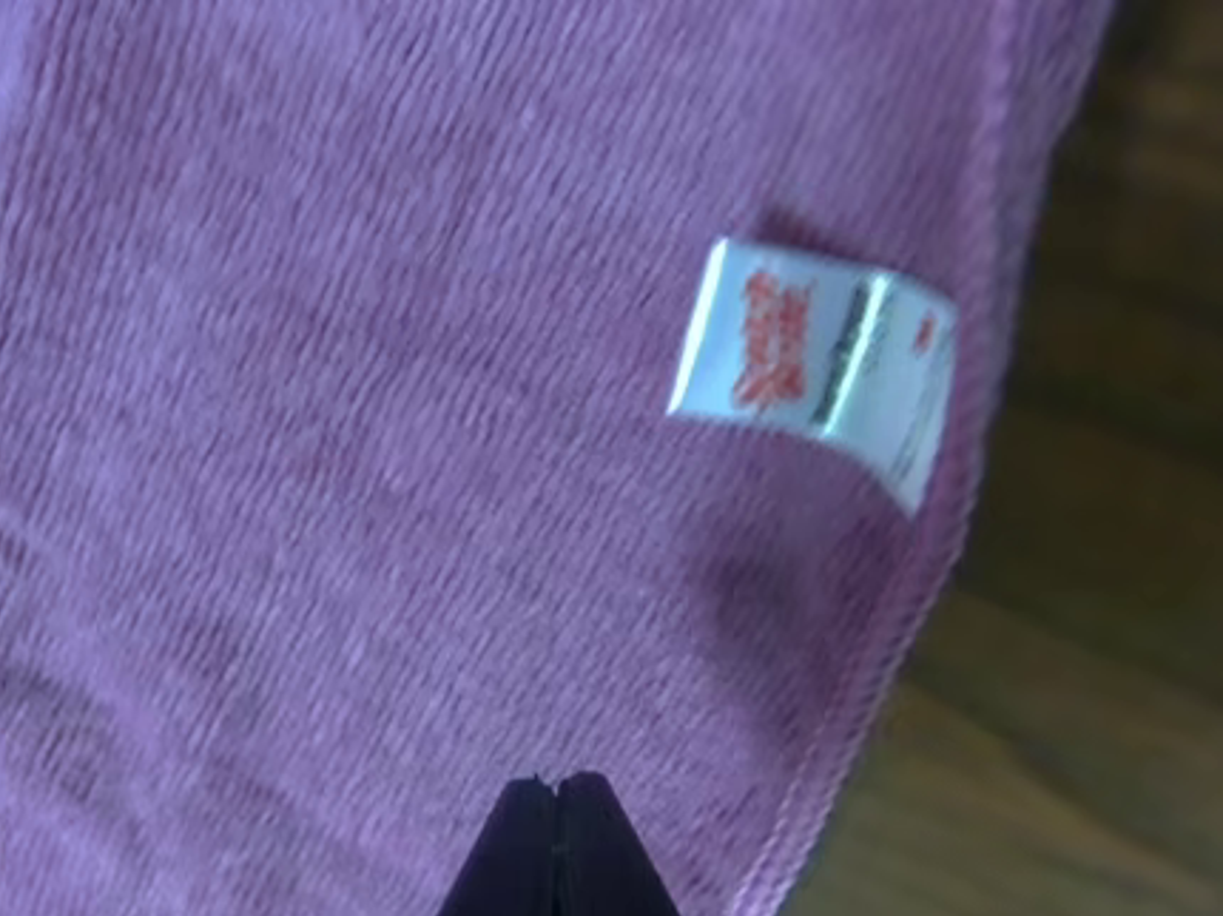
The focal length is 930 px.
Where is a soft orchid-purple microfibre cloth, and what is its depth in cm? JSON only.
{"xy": [200, 539], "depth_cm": 14.0}
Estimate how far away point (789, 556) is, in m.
0.122
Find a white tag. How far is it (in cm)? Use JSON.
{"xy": [820, 351], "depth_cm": 11.6}
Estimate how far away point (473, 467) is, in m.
0.129
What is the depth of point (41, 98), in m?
0.130
